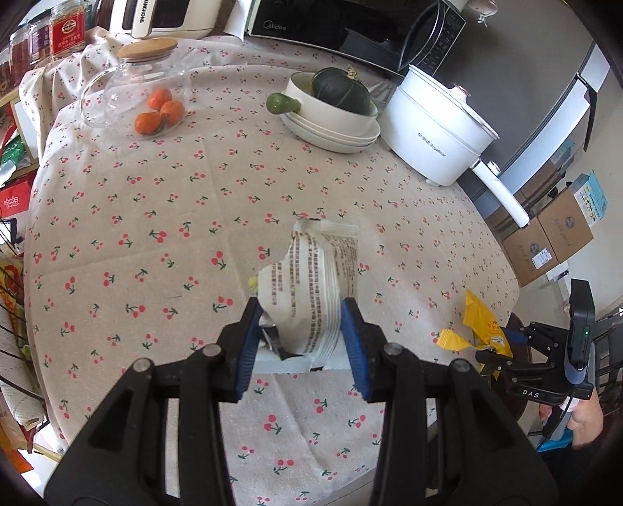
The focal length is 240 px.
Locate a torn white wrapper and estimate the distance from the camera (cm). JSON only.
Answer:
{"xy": [315, 272], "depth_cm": 12.3}

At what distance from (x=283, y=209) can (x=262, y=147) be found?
0.11 meters

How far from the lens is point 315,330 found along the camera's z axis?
0.11 meters

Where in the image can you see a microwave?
(331, 27)

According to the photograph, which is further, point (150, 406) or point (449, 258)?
point (449, 258)

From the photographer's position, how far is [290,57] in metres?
0.36

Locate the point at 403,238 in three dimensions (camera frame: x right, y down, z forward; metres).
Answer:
(0.137, -0.008, 0.299)

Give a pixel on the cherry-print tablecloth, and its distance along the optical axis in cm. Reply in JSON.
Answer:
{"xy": [155, 217], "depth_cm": 20.6}

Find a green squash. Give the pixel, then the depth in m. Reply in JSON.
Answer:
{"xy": [343, 90], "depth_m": 0.292}

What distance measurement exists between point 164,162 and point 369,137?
290mm

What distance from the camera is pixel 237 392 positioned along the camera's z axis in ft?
0.21

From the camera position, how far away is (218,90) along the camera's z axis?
1.166 feet

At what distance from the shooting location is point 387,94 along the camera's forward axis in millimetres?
507

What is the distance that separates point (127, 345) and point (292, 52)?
1.698 feet

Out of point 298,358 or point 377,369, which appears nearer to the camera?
point 377,369

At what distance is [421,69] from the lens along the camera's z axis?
1.297 ft

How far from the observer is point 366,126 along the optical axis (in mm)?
312

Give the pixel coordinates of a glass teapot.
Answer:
[136, 85]

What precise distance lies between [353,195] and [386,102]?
411 millimetres

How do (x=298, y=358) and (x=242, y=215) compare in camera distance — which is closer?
(x=298, y=358)

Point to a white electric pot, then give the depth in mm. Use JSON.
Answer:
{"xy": [432, 129], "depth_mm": 335}

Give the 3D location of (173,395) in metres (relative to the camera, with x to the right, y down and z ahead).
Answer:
(-0.045, 0.053, 0.063)

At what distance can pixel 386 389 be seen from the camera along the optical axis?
63 millimetres
